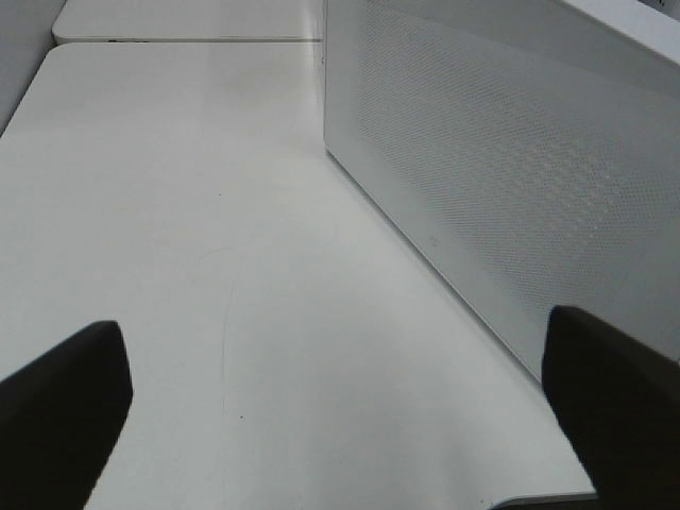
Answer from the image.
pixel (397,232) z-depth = 19 in
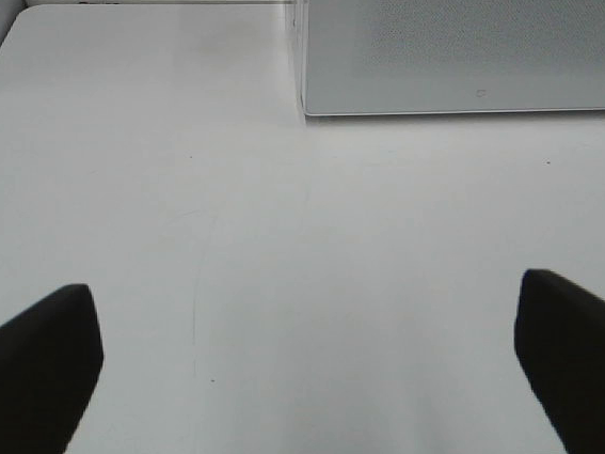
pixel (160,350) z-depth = 15 in
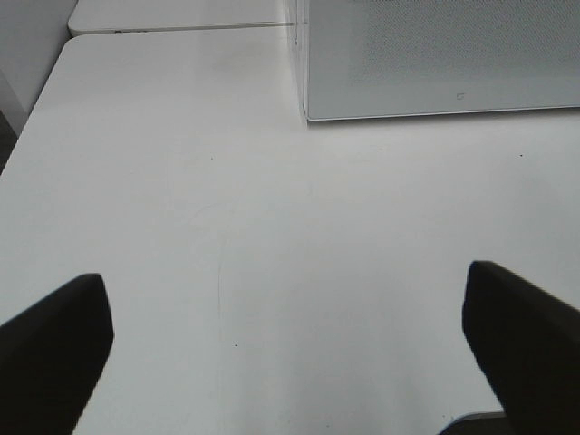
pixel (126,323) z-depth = 15 in
